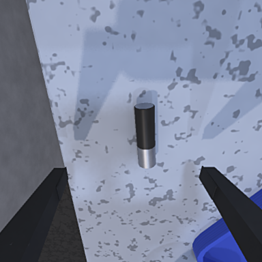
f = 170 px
Input: In three-dimensional space, how far apart are the spot at (52, 98) and the battery located at (145, 134)? Round it. Don't use digits.
Output: seven centimetres
Input: What distance separates the battery located at (145, 134) from the camera? Round it. Don't use digits.
Output: twelve centimetres
Input: I need the actual distance from the spot at (203, 189) to the spot at (257, 71), not the on-screen one. Round it. Don't use digits.
Output: eleven centimetres
Input: What is the direct line distance between the spot at (42, 121) and the spot at (202, 1)? Round it. Don't use digits.
Output: sixty-eight centimetres
